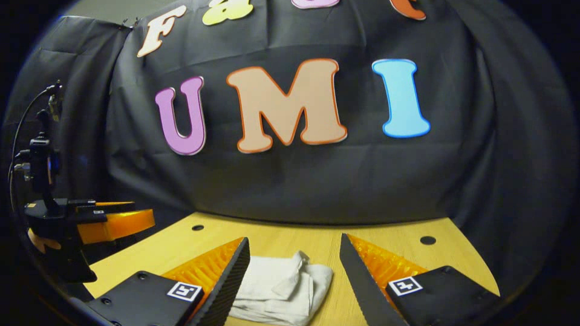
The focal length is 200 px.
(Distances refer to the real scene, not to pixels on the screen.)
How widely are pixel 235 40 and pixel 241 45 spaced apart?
0.046 meters

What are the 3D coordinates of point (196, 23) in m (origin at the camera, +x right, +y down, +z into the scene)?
(-0.440, -0.736, 0.597)

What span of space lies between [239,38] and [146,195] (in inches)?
36.71

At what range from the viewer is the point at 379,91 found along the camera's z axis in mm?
571

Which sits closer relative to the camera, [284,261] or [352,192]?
[284,261]

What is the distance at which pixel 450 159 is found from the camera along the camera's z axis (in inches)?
19.62

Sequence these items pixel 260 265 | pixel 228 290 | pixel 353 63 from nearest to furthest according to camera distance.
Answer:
pixel 228 290, pixel 260 265, pixel 353 63

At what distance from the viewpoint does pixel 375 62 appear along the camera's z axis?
548 mm

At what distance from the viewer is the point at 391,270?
8.8cm

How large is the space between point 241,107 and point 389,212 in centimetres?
65.9

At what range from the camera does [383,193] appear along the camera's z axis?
59.9cm

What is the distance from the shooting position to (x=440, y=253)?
15.43 inches

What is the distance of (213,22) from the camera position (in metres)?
0.593

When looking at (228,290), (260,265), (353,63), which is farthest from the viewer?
(353,63)

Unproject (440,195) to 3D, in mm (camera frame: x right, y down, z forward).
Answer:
(534, 135, 531)

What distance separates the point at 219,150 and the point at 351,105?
489 millimetres

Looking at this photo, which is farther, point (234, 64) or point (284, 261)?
point (234, 64)

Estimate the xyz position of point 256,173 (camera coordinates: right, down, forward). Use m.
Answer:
(-0.118, 0.044, 0.683)

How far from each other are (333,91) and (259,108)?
0.824 ft

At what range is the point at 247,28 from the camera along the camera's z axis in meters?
0.580

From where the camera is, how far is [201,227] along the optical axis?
0.730 m

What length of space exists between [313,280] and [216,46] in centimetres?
93.1
